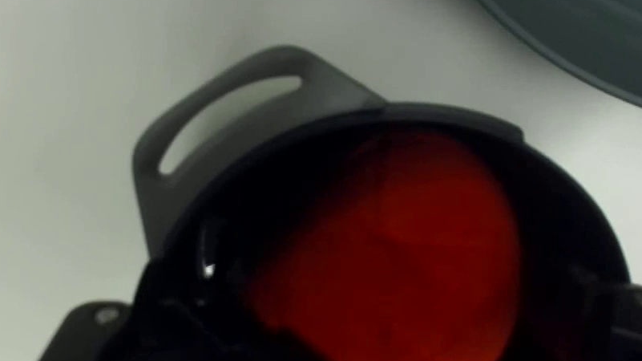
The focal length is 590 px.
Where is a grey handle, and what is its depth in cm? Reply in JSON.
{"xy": [329, 87], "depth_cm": 19.3}
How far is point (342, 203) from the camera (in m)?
0.147
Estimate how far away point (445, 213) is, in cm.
13.8
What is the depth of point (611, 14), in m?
0.168
